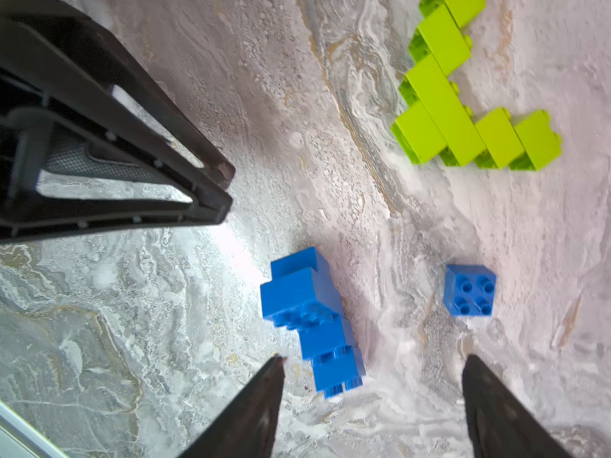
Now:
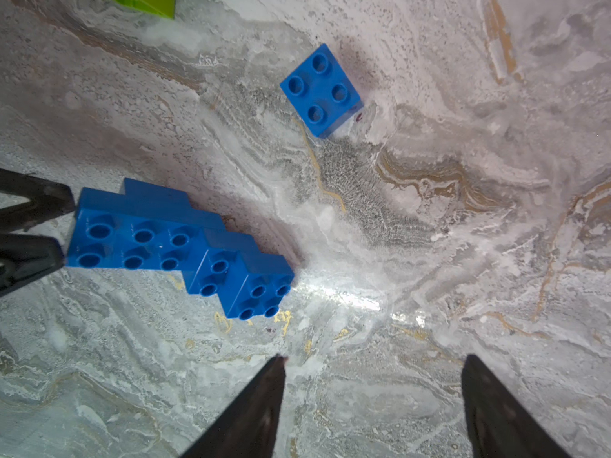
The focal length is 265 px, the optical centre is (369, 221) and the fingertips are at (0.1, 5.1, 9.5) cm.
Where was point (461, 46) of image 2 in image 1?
[547, 316]
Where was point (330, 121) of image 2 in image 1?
[465, 314]
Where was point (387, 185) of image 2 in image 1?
[456, 355]
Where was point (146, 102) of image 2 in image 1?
[350, 189]
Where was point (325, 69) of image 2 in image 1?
[488, 292]
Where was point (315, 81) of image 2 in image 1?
[476, 289]
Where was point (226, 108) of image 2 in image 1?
[400, 238]
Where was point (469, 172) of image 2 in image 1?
[503, 380]
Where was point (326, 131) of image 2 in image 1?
[458, 313]
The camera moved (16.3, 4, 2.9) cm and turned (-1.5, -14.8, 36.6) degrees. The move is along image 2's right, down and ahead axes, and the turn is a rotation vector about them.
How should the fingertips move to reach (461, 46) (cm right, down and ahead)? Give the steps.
In image 1: (547, 316)
Lens distortion: small
Without the rotation = (547, 316) rotated by (1.5, 14.8, -36.6) degrees = (695, 150)
Parallax in x = 695 - 461 = 234 px
Pixels from centre = 695 - 369 = 326 px
Depth = (focal length * move right - pixels from centre * move ahead) / parallax = (265 * 16.3 - 326 * 2.9) / 234 = (4319.5 - 945.4) / 234 = 3374.1 / 234 = 14.4 cm
Right of the camera: about 5.0 cm
Down from the camera: about -8.9 cm
From the fingertips = (right, down, depth) - fingertips = (5.0, -8.9, 14.4) - (0.1, 5.1, 9.5) = (4.9, -14.0, 4.9) cm
Between the fingers? no
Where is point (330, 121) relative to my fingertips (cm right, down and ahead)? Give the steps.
In image 1: (465, 314)
Lens distortion: small
Without the rotation = (465, 314) rotated by (1.5, 14.8, -36.6) degrees = (590, 211)
Parallax in x = 590 - 330 = 260 px
Pixels from centre = 590 - 369 = 221 px
Depth = (focal length * move right - pixels from centre * move ahead) / parallax = (265 * 16.3 - 221 * 2.9) / 260 = (4319.5 - 640.9) / 260 = 3678.6 / 260 = 14.1 cm
Right of the camera: about -2.1 cm
Down from the camera: about -5.0 cm
From the fingertips = (right, down, depth) - fingertips = (-2.1, -5.0, 14.1) - (0.1, 5.1, 9.5) = (-2.2, -10.1, 4.6) cm
Between the fingers? no
